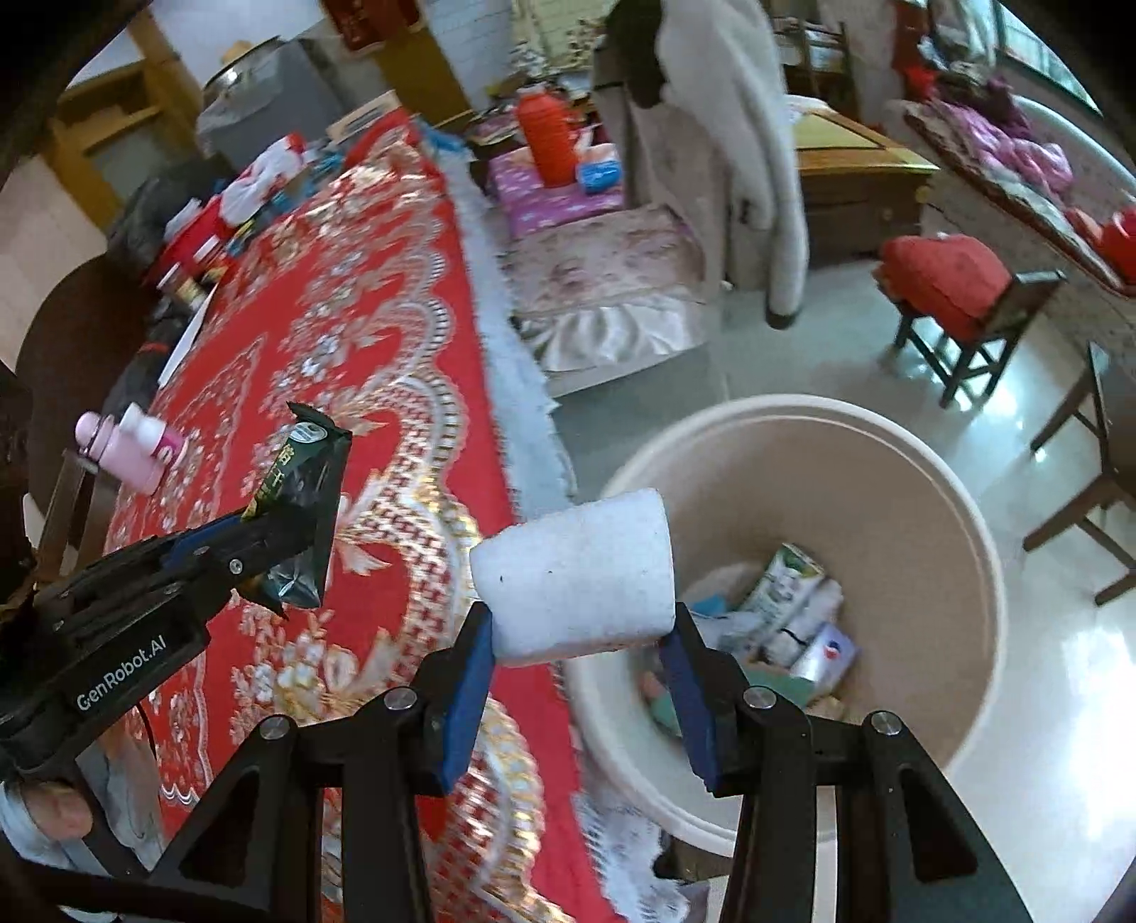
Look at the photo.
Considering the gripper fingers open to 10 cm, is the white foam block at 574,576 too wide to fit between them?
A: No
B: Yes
A
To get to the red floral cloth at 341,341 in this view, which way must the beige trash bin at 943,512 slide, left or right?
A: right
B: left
B
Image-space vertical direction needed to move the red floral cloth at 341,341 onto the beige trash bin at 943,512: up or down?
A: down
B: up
A
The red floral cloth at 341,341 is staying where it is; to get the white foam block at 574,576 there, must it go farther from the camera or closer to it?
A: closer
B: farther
B
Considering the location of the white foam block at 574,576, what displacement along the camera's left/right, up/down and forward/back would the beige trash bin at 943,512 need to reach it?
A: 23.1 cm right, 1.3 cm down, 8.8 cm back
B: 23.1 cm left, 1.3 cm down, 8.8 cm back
B
